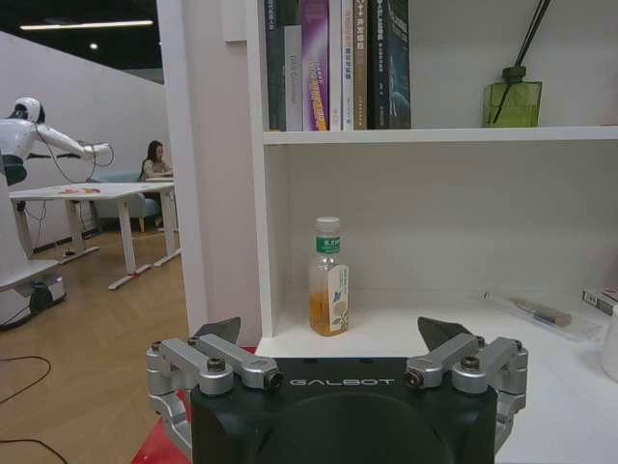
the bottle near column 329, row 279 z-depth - 0.636 meters
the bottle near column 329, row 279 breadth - 0.066 meters
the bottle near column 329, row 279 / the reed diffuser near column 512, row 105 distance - 0.486 meters
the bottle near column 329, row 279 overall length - 0.204 meters
